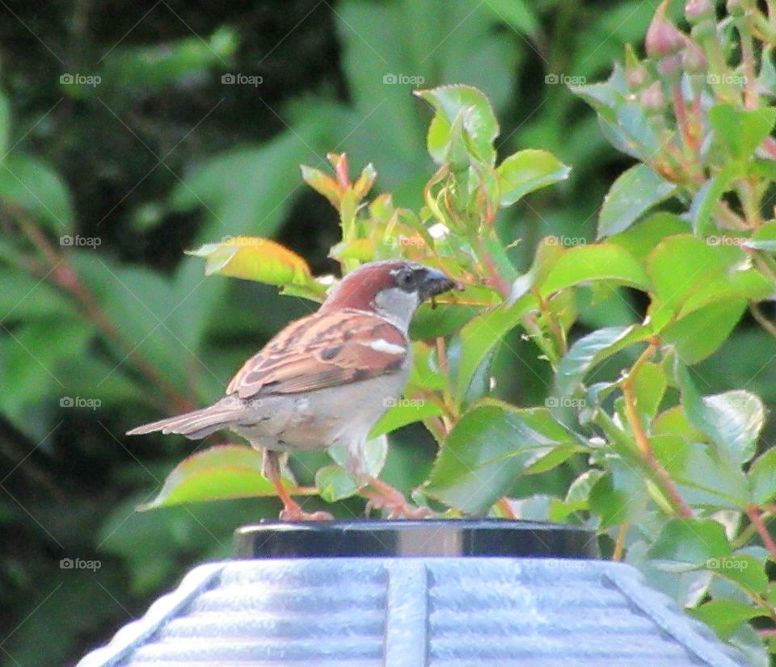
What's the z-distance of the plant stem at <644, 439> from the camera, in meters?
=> 0.767 meters
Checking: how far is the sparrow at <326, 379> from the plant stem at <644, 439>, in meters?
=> 0.274 meters
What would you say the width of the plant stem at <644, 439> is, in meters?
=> 0.004 meters
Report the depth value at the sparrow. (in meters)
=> 1.009 meters
